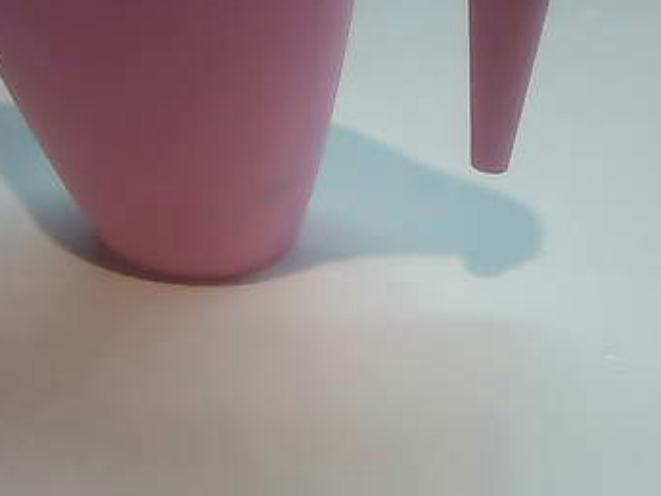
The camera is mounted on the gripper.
Looking at this photo, is the point at (83, 144) or the point at (428, 230) farther from where the picture was taken?
Answer:
point at (428, 230)
closer one? the point at (378, 485) / the point at (324, 123)
Answer:
point at (378, 485)
I want to know how far the point at (184, 338) is from the camera. Report lengths in cm.
Answer:
31.0
Is the point at (412, 424) more distant from the camera than 20 centimeters?
Answer:
Yes
depth from camera for the point at (294, 418)
Report lengths in cm.
Answer:
27.5
